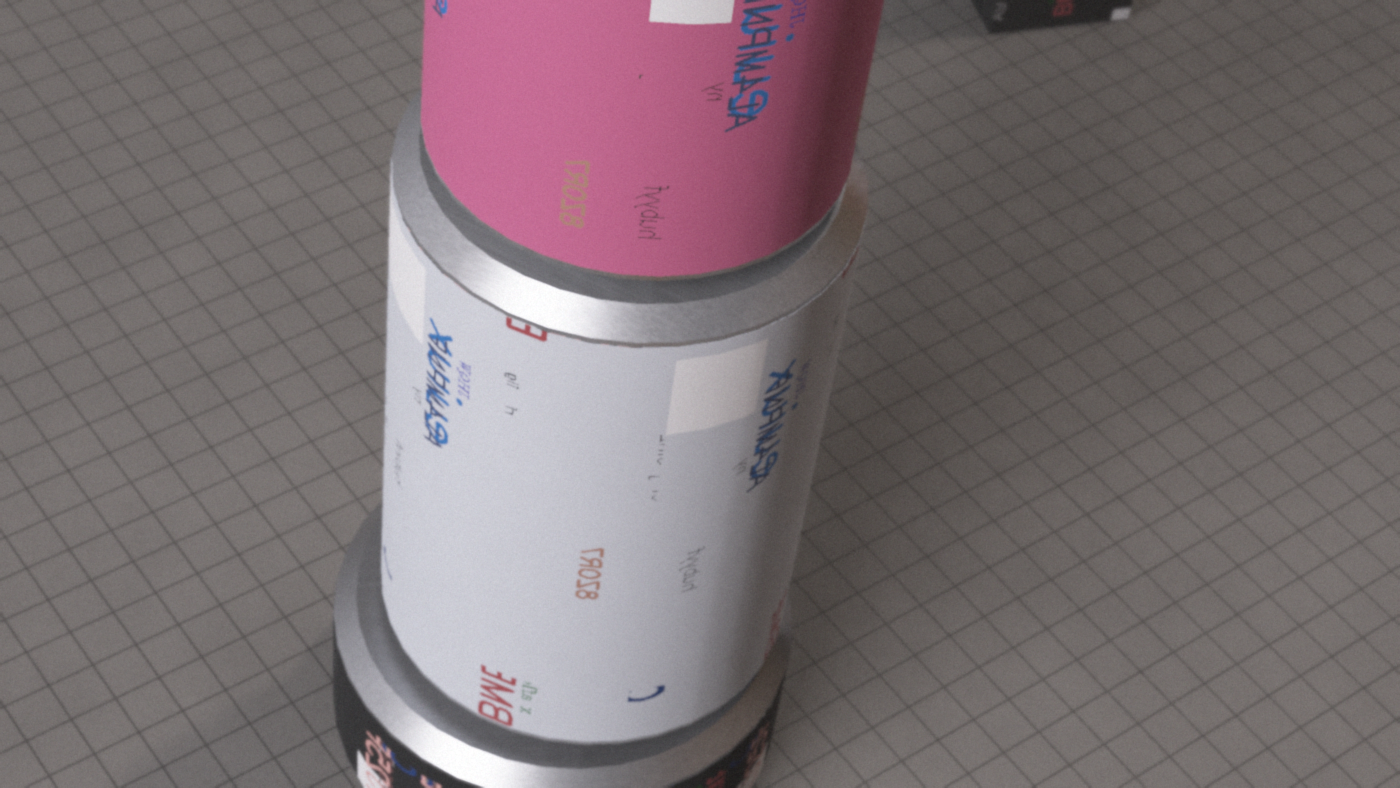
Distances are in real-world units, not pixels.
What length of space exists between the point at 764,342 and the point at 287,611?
0.538 ft

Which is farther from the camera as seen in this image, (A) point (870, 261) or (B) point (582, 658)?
(A) point (870, 261)

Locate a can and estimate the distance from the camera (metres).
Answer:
(596, 464), 0.401 metres

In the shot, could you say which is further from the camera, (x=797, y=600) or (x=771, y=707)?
(x=797, y=600)

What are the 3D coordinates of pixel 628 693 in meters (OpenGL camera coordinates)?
(-0.012, -0.051, -0.446)

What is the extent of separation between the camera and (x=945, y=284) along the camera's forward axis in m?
0.598

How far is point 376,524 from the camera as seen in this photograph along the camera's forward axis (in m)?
0.489

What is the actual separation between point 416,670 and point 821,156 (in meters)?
0.141

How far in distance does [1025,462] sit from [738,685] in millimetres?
124

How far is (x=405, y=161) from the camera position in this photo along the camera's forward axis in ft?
1.308

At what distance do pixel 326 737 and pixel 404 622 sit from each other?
5.0cm

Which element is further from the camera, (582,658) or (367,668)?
(367,668)

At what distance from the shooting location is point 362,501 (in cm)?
53.7

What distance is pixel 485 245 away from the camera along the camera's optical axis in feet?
1.264

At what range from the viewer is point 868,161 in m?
0.624

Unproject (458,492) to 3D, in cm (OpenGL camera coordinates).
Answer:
(-3.9, -1.6, -41.8)

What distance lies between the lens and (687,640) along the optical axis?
440 millimetres

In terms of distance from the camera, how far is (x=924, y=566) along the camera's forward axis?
54.1 centimetres
